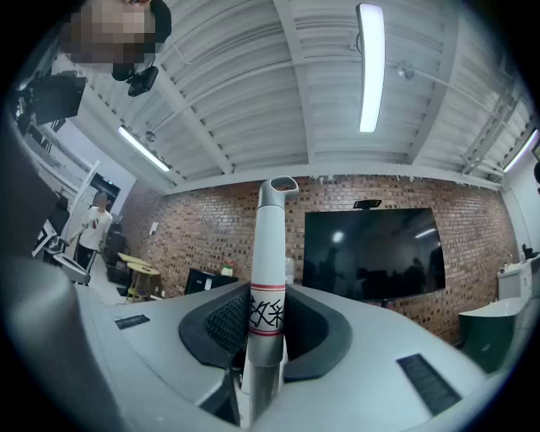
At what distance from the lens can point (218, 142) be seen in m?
1.97

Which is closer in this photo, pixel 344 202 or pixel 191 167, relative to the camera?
pixel 344 202

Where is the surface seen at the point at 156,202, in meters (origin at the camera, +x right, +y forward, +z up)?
(-3.318, 3.001, 0.366)

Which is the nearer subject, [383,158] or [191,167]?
[383,158]

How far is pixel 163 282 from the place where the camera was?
70.08 inches

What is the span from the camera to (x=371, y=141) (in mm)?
1526

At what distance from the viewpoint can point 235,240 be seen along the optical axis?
68.04 inches

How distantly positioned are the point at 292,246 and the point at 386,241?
0.96 metres

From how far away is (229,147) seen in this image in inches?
81.33

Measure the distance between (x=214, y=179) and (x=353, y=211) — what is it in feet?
8.23

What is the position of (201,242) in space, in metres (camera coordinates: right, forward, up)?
(-1.111, 1.896, -0.440)

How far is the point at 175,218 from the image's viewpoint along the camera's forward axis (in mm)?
2366

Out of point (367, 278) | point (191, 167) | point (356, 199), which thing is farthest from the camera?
point (191, 167)

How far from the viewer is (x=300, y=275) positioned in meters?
1.31

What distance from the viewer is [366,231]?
917mm

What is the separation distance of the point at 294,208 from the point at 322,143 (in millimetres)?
1179

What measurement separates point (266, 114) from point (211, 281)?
7.041ft
